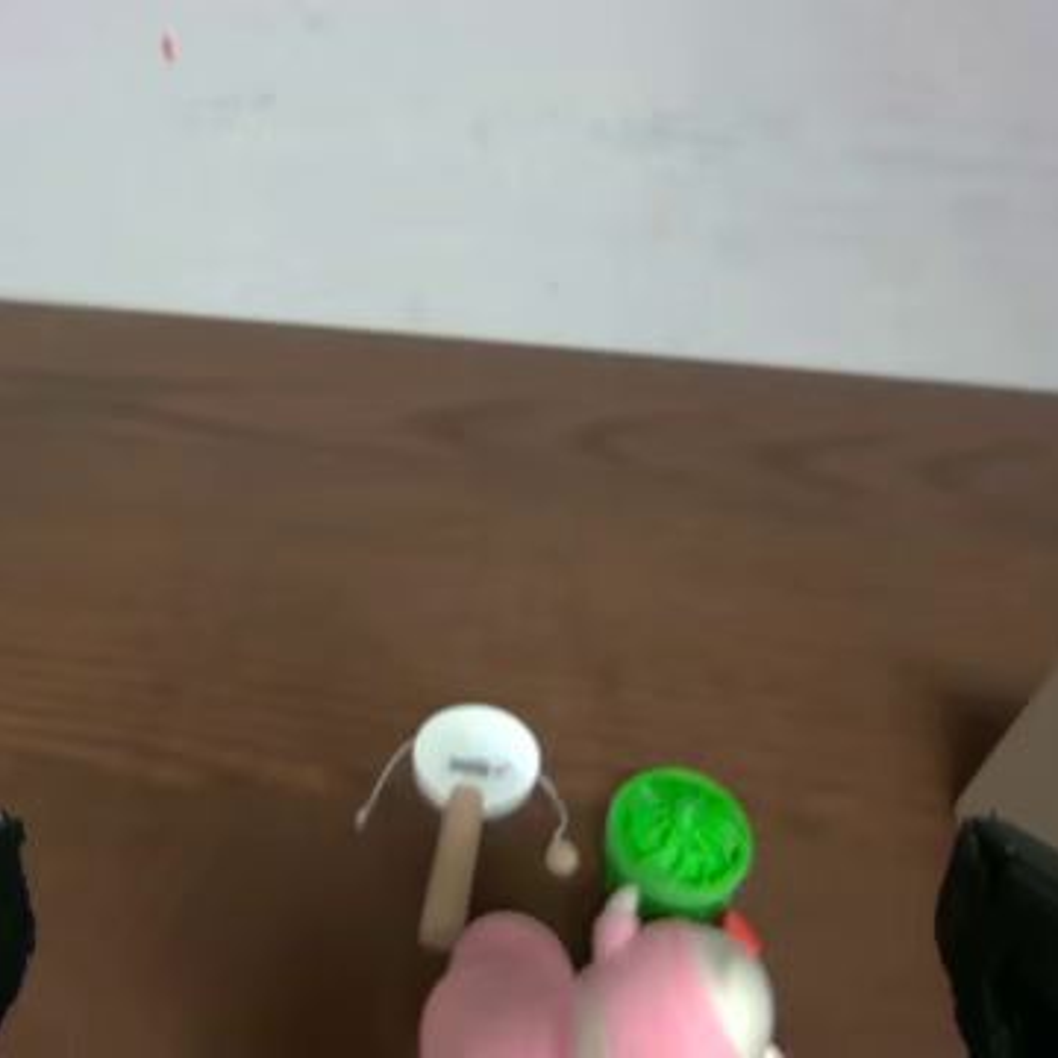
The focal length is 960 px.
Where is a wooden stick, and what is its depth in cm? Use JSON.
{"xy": [459, 827], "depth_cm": 34.7}
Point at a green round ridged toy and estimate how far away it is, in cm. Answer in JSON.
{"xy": [677, 818], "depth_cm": 34.4}
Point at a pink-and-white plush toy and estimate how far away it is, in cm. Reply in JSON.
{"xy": [671, 997], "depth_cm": 27.9}
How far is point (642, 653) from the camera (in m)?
0.435
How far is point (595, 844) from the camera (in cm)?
36.1
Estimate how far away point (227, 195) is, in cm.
57.4
